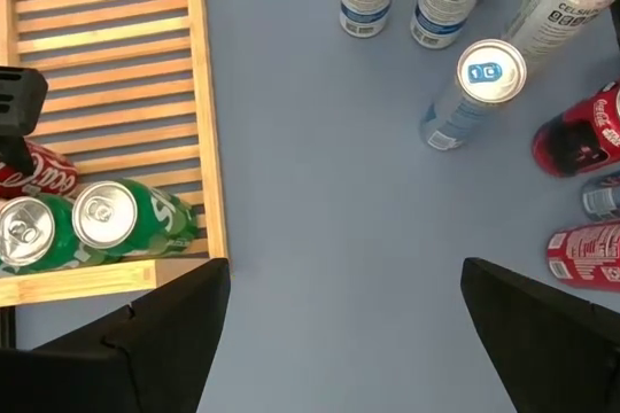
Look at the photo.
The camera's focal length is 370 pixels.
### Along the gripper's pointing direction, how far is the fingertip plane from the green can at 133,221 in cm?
16.9

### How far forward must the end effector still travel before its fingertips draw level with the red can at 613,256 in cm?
16.4

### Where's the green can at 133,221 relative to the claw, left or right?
left

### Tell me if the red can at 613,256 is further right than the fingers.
Yes

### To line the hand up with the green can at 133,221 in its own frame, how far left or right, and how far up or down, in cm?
left: 14.9; down: 5.2

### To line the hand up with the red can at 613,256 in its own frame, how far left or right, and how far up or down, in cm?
right: 22.6; down: 7.8

